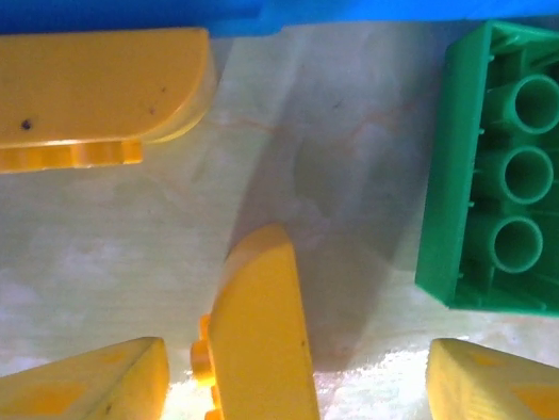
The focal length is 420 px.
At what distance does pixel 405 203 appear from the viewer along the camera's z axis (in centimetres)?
11.4

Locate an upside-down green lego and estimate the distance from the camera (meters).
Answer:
[511,165], 0.097 meters

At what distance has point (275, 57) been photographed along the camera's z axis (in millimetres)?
107

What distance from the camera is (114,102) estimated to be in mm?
75

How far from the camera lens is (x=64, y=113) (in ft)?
0.24

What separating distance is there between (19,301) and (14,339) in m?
0.01

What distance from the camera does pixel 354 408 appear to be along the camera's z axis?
0.12m

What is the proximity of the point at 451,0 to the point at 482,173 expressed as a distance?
3.9 centimetres

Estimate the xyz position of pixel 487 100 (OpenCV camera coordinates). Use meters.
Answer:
(0.049, -0.026, 0.096)

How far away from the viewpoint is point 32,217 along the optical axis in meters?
0.11

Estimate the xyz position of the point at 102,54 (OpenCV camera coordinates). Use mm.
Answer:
(-31, -27, 74)

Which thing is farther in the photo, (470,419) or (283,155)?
(283,155)

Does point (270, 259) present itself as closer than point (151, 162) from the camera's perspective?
Yes

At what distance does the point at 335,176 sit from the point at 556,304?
61 mm

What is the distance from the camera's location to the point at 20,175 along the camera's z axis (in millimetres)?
105

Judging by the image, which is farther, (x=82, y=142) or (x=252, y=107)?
(x=252, y=107)

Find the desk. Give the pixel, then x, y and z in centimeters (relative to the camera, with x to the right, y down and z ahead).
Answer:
(357, 212), at (2.1, 0.1, 11.3)

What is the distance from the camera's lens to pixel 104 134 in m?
0.08

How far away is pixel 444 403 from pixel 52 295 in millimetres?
96

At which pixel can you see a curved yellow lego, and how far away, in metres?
(260, 340), 0.075 metres
